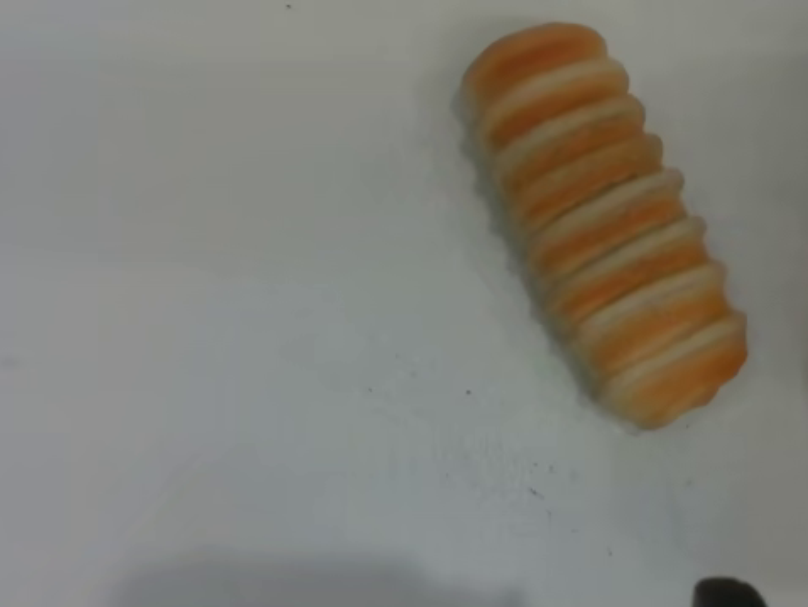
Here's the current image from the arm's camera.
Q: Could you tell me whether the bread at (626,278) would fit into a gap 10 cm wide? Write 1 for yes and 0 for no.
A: 1
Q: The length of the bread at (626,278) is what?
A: 12.4 cm
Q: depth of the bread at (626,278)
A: 30.8 cm
